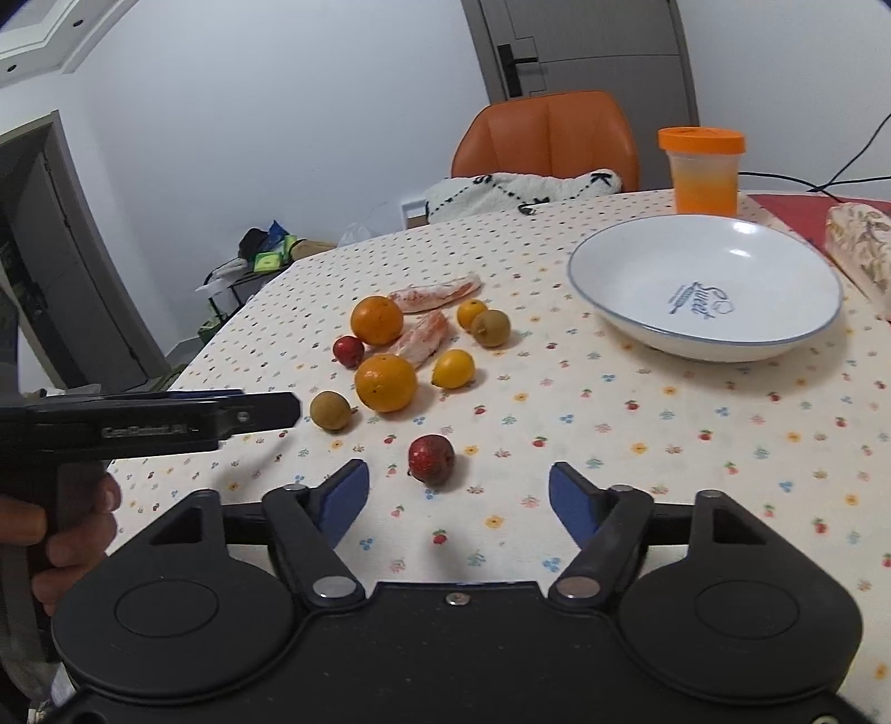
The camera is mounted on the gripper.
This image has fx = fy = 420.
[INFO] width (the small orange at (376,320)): 42 millimetres.
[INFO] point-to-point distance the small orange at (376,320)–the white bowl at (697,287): 253 millimetres.
